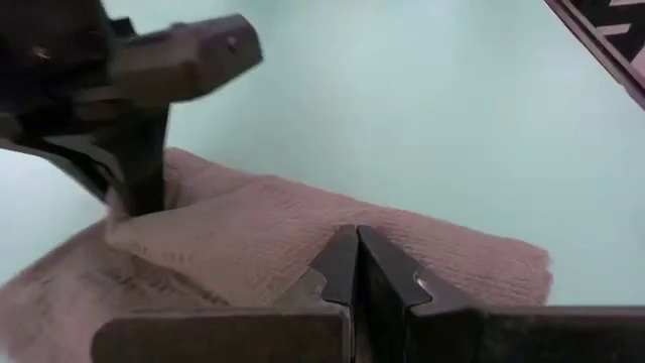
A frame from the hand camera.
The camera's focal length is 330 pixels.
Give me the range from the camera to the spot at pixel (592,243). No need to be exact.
Its depth is about 0.18 m.

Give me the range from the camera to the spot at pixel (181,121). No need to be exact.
Its depth is about 0.31 m.

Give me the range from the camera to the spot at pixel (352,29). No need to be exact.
Its depth is about 0.38 m.

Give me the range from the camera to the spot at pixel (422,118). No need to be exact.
Its depth is about 0.26 m.

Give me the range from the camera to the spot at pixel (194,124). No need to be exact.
Its depth is about 0.30 m.

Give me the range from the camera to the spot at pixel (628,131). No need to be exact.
Its depth is about 0.22 m.

